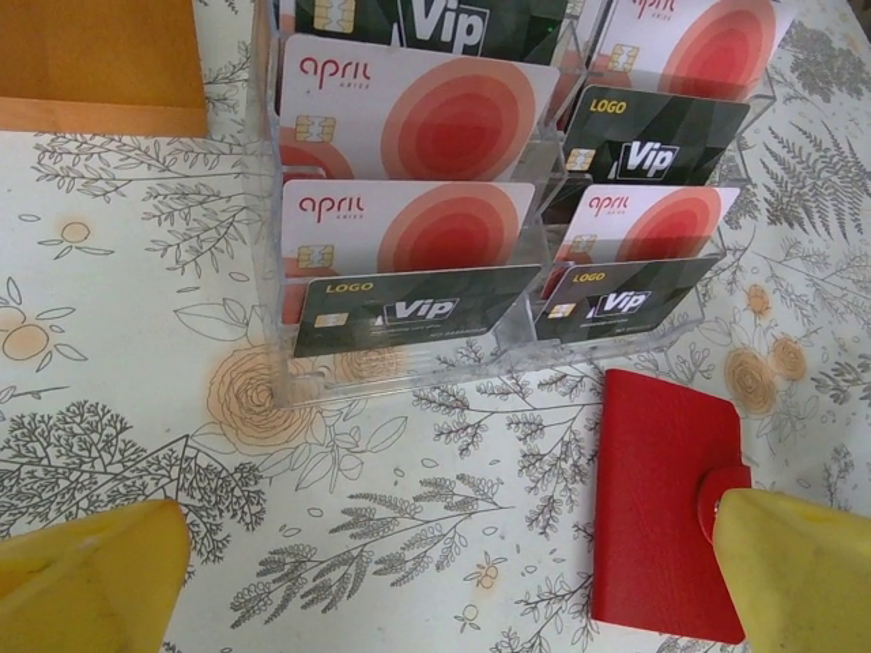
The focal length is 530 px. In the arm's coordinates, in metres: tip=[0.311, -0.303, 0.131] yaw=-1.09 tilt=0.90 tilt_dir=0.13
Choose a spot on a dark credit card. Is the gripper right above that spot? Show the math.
Dark credit card: pixel (351, 313)
Going straight down, the gripper lands at: (324, 529)
Error right in the image ~ -0.003 m
Error up in the image ~ 0.070 m
Image right, in the arm's axes = (cos(yaw), sin(yaw)) = (cos(-1.09), sin(-1.09)) = (0.462, -0.887)
Image up, in the arm's axes = (-sin(yaw), cos(yaw)) = (0.887, 0.462)
Move = error right * image right + error up * image up = -0.003 * (0.462, -0.887) + 0.070 * (0.887, 0.462) = (0.061, 0.035) m
Target = tip + move = (0.311, -0.303) + (0.061, 0.035) = (0.372, -0.268) m
Length of the move = sqrt(0.061**2 + 0.035**2) = 0.070 m
Lined up (within 0.02 m)? 0.070 >= 0.02, so no
